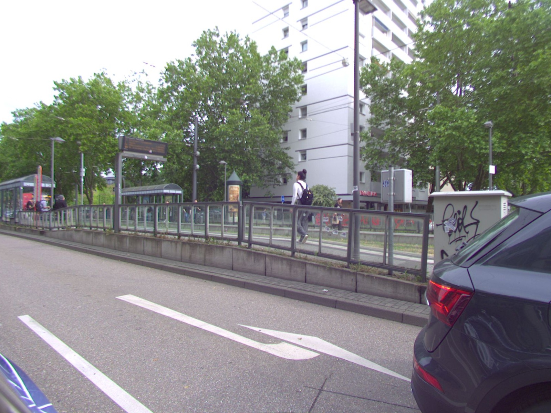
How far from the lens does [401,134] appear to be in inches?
1271

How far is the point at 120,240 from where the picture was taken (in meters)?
11.0

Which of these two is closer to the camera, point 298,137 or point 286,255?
point 286,255

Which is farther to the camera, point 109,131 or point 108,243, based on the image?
point 109,131

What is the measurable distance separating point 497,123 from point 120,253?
86.3ft

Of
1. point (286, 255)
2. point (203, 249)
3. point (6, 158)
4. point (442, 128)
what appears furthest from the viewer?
point (6, 158)

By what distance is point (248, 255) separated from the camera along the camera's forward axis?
22.8 feet

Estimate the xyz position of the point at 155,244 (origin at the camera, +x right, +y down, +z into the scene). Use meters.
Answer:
(-3.25, 1.02, 9.51)

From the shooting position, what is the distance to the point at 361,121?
574cm

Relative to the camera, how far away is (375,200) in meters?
40.0

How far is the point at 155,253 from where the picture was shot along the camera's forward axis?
9.55 metres

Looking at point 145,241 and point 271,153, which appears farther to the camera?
point 271,153

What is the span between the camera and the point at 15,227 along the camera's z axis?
857 inches

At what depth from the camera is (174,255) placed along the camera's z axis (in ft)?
29.1

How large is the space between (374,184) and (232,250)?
125 feet

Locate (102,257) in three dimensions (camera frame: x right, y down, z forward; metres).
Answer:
(-5.27, 1.52, 10.70)

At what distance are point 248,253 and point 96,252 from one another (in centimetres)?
676

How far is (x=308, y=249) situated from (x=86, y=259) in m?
7.60

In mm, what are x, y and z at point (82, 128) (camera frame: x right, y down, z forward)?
(-22733, -8935, 41526)

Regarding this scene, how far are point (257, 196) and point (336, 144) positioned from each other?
14455 mm

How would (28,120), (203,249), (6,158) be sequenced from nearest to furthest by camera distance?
(203,249) < (28,120) < (6,158)

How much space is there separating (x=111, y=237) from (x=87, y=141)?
33475mm

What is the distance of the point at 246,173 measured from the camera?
37763 mm
